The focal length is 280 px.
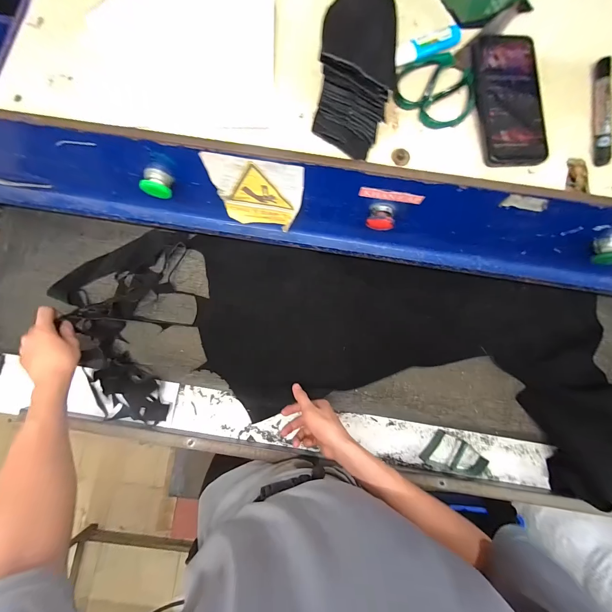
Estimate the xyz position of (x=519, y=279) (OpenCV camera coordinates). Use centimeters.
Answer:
(38.8, -4.9, 50.9)

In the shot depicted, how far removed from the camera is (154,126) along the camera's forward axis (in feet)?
1.170

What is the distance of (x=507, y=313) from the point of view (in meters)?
0.599

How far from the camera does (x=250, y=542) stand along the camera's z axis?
301mm

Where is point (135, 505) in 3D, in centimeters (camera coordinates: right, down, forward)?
(-90.7, 106.4, 149.2)

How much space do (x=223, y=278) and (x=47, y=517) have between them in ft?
1.326

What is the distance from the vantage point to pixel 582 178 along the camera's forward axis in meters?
0.338

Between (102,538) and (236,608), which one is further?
(102,538)

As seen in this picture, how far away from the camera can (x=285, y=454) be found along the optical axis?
1.877 ft

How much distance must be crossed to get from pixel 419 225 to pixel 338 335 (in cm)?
25.5

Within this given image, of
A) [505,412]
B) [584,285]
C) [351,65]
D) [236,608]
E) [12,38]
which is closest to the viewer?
[236,608]

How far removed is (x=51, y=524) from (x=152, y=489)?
154.6cm

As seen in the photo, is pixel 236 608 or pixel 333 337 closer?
pixel 236 608

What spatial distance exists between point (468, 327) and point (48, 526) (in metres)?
0.707

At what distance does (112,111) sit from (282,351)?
0.446m

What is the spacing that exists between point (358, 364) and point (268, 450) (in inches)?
9.83

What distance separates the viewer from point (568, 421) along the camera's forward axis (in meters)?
0.528

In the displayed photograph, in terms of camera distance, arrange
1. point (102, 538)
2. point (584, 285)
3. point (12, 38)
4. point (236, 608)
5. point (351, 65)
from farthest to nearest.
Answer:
1. point (102, 538)
2. point (584, 285)
3. point (12, 38)
4. point (351, 65)
5. point (236, 608)

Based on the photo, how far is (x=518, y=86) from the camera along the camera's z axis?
0.327m

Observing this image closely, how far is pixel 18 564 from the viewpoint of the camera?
27.1 cm

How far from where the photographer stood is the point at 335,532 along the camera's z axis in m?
0.306

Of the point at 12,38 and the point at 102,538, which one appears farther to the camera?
the point at 102,538

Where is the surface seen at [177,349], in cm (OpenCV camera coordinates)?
(-26.2, 8.9, 57.3)
